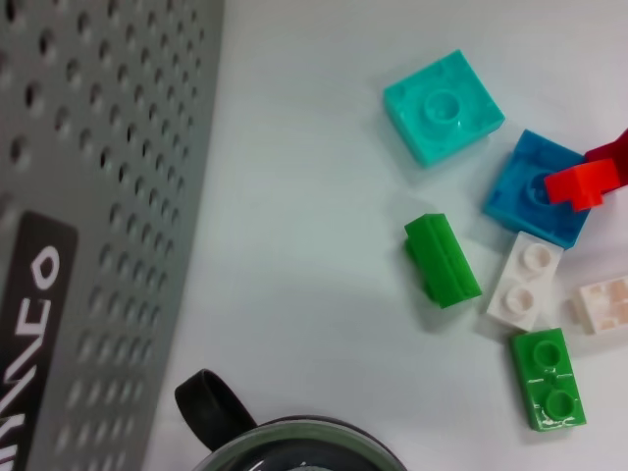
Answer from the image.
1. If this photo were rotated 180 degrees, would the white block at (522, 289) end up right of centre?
no
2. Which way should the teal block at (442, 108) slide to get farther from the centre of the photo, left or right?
right
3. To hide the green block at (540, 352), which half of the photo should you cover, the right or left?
right
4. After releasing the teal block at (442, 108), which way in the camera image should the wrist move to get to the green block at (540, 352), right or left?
right
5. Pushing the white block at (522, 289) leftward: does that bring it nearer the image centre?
yes
